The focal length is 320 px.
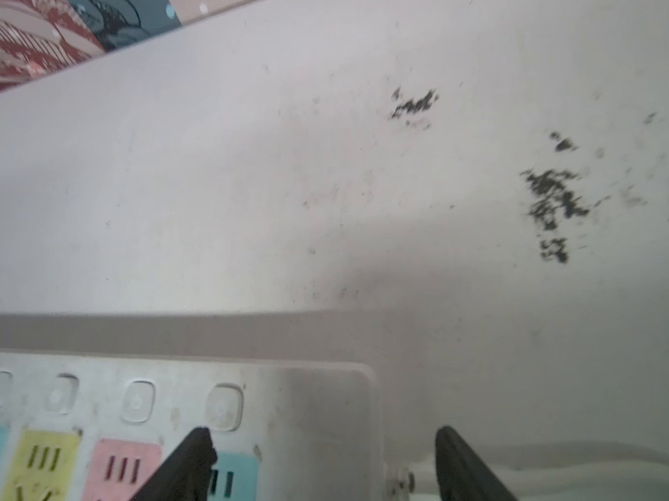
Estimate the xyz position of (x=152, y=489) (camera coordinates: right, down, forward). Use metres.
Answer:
(-0.039, 0.048, 0.067)

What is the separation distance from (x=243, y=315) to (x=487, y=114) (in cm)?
17.1

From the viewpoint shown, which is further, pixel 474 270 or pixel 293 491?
pixel 474 270

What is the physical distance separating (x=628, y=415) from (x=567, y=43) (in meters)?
0.18

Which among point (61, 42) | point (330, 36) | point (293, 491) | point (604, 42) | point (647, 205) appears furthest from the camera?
point (61, 42)

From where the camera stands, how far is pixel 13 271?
0.719ft

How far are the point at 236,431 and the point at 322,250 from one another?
0.297 feet

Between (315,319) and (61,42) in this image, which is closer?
(315,319)

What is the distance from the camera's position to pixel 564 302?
0.15 m

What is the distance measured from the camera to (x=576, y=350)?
0.14 meters

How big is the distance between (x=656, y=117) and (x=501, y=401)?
152 mm

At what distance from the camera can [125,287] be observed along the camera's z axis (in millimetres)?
195

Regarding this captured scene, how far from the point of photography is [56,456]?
13.5 centimetres

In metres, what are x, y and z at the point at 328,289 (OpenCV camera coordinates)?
(-0.003, 0.019, 0.168)

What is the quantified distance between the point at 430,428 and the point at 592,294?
0.291ft

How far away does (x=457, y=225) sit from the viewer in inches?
6.58

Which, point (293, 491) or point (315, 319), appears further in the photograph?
point (315, 319)

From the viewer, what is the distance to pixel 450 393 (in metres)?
0.14

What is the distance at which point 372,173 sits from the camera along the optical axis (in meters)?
0.19

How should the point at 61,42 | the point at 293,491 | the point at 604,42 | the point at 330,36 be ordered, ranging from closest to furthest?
the point at 293,491, the point at 604,42, the point at 330,36, the point at 61,42

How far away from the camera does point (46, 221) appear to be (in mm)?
231

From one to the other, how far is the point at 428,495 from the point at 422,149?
15.7 cm

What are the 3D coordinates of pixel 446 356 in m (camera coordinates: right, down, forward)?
(0.050, 0.045, 0.147)
